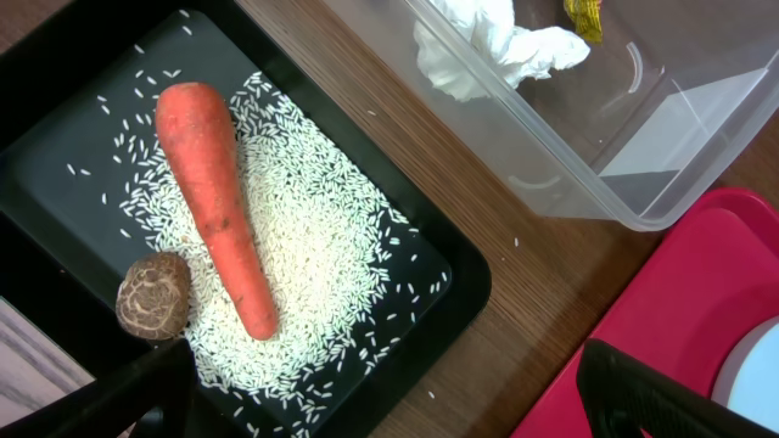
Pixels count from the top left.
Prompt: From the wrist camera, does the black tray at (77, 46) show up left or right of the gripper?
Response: Pretty sure it's left.

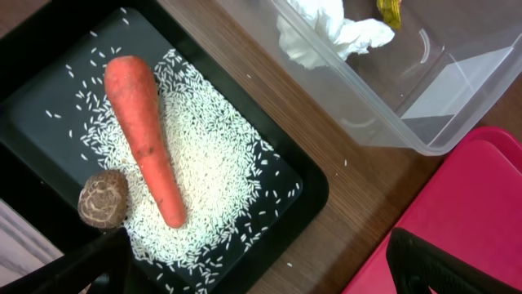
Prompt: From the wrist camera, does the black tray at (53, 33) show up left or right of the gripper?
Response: Pretty sure it's left.

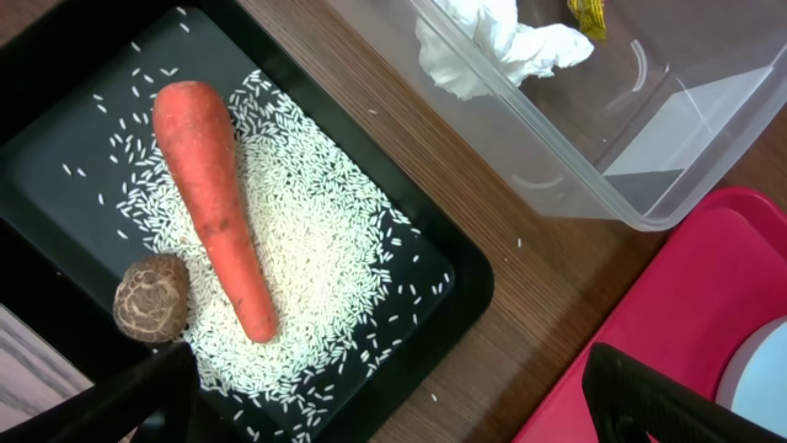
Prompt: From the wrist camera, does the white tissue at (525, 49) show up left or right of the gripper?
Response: Pretty sure it's right.

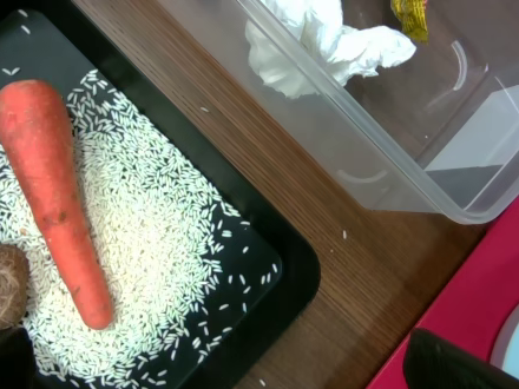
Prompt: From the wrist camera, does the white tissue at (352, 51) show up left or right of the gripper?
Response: Pretty sure it's right.

